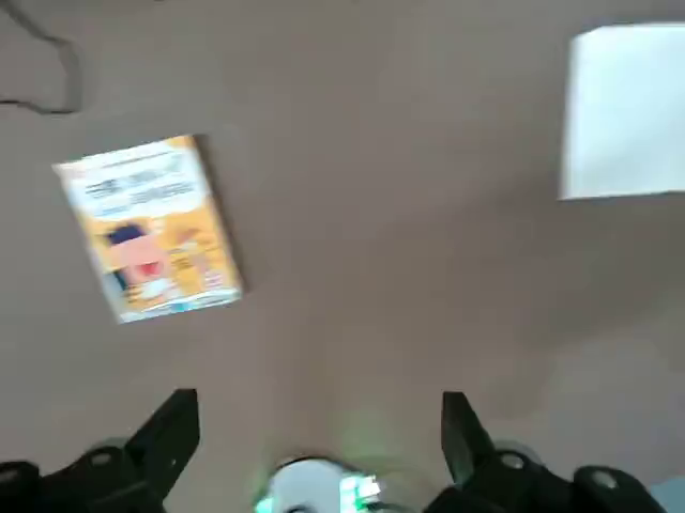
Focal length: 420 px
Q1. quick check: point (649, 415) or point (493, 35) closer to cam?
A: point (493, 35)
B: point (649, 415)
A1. A

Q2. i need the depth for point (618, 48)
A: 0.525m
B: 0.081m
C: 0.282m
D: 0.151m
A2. A

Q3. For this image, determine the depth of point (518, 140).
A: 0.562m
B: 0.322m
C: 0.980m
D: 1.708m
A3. A

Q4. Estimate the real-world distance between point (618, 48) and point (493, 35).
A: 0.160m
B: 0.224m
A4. A

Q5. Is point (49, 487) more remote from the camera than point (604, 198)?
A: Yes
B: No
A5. B

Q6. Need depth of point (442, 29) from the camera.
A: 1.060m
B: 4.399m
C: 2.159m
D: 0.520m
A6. D

